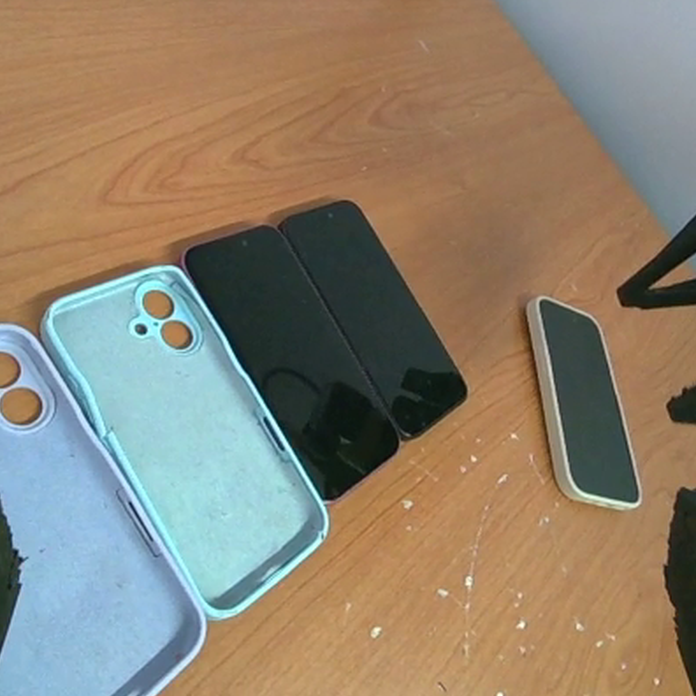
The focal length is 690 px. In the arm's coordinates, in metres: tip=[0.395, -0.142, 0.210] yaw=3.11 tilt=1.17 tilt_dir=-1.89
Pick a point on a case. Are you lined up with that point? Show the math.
Case: at (203, 454)
Spot straight below the gripper: (10, 682)
Offset right in the picture ~ 0.058 m
Offset up in the picture ~ 0.094 m
Picture right, in the arm's axes = (cos(yaw), sin(yaw)) = (cos(3.11), sin(3.11)) = (-1.000, 0.032)
Picture up, in the arm's axes = (-sin(yaw), cos(yaw)) = (-0.032, -1.000)
Move = offset right * picture right + offset up * picture up = 0.058 * (-1.000, 0.032) + 0.094 * (-0.032, -1.000) = (-0.061, -0.092) m
Target = tip + move = (0.395, -0.142) + (-0.061, -0.092) = (0.334, -0.234) m
Length of the move = sqrt((-0.061)**2 + (-0.092)**2) = 0.110 m
Lined up (within 0.02 m)? 0.110 >= 0.02, so no
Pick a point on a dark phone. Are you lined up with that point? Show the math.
Dark phone: at (261, 297)
Spot straight below the gripper: (10, 682)
Offset right in the picture ~ 0.076 m
Offset up in the picture ~ 0.183 m
Picture right, in the arm's axes = (cos(yaw), sin(yaw)) = (cos(3.11), sin(3.11)) = (-1.000, 0.032)
Picture up, in the arm's axes = (-sin(yaw), cos(yaw)) = (-0.032, -1.000)
Move = offset right * picture right + offset up * picture up = 0.076 * (-1.000, 0.032) + 0.183 * (-0.032, -1.000) = (-0.082, -0.181) m
Target = tip + move = (0.395, -0.142) + (-0.082, -0.181) = (0.313, -0.323) m
Length of the move = sqrt((-0.082)**2 + (-0.181)**2) = 0.199 m
Lined up (within 0.02 m)? 0.199 >= 0.02, so no
